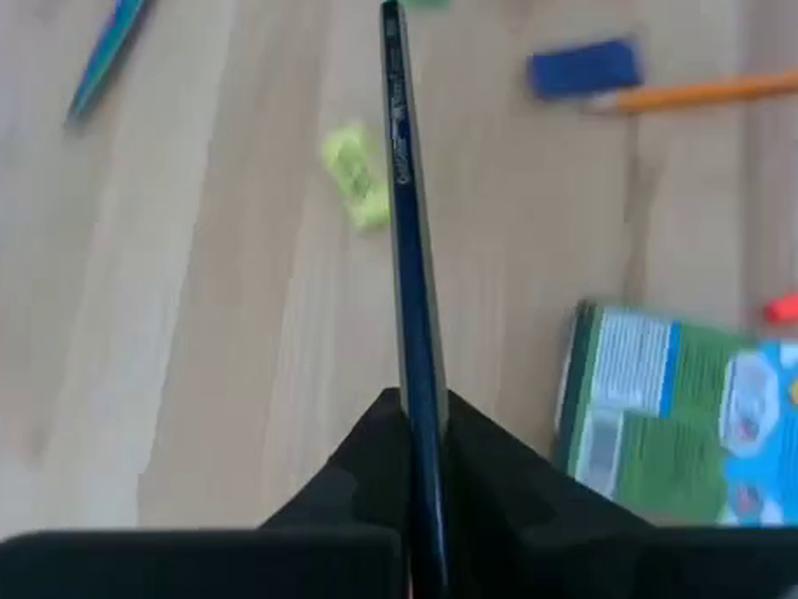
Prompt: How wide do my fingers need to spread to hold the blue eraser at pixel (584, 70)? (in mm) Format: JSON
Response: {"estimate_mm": 21}

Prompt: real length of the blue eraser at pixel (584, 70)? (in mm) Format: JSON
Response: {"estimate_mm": 46}

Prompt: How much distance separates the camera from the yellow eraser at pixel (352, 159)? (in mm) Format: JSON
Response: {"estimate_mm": 246}

